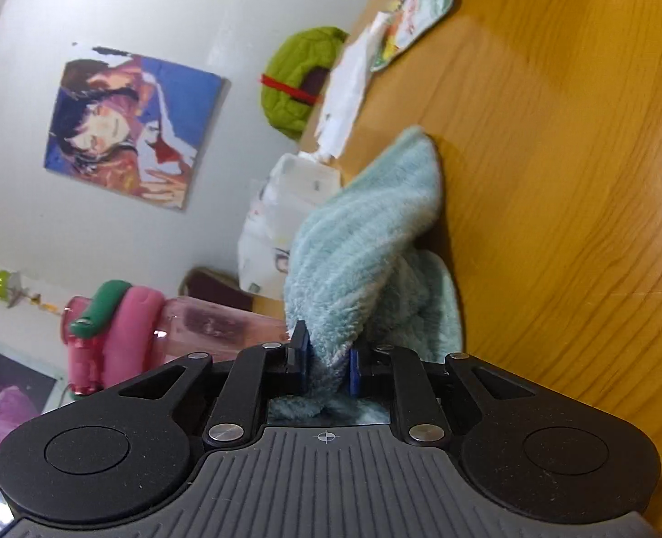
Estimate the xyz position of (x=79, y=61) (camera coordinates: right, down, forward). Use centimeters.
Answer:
(-127.5, -103.6, 111.3)

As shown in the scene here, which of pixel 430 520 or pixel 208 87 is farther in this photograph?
pixel 208 87

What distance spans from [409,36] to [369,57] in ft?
0.284

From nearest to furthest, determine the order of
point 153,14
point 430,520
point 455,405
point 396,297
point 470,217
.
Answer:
1. point 430,520
2. point 455,405
3. point 396,297
4. point 470,217
5. point 153,14

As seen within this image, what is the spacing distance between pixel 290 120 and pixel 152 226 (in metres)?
0.935

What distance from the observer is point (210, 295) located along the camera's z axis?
5.811 feet

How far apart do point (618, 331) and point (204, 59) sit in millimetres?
1702

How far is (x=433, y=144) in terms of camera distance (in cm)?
20.0

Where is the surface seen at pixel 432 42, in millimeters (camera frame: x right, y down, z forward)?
(86, -190, 231)

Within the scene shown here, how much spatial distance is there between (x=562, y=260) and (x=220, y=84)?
1631mm

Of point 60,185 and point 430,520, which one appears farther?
point 60,185

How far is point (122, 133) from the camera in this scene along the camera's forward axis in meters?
1.360

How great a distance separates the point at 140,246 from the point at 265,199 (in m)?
1.670

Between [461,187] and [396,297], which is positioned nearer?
[396,297]

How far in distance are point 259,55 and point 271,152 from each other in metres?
0.486

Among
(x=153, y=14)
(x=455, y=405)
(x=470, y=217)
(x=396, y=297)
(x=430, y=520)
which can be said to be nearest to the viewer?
(x=430, y=520)

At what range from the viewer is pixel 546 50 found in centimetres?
11.4

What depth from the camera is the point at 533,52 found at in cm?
12.3

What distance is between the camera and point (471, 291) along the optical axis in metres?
0.142

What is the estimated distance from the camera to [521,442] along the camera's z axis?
5.2cm

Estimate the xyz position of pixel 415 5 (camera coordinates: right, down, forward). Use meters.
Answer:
(0.088, -0.270, 0.263)

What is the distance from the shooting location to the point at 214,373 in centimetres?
8.2

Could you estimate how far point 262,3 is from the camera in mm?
1194
